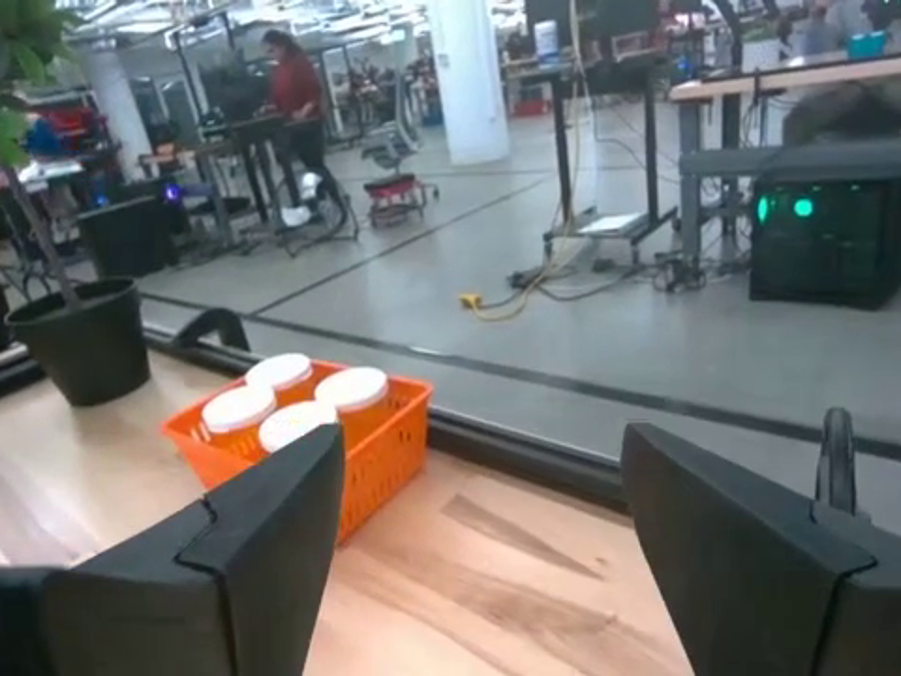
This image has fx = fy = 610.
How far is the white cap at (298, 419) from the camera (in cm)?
34.5
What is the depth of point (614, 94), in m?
2.897
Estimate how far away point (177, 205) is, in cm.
483.2
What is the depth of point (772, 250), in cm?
239.8
